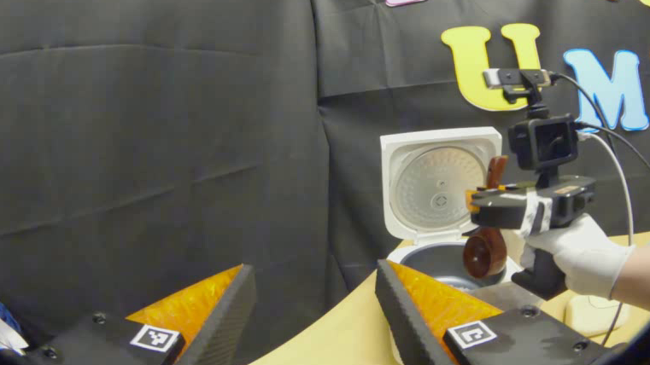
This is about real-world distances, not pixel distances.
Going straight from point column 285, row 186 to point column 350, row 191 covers 0.289m.
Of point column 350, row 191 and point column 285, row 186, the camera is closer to point column 285, row 186.
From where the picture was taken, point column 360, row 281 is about 1.205m away.
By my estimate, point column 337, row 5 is 0.968m from the camera.
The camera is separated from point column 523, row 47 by 0.629m.
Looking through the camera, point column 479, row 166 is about 0.516m away.
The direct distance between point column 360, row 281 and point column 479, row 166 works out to 0.906m.
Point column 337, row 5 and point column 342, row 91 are 0.475m apart.
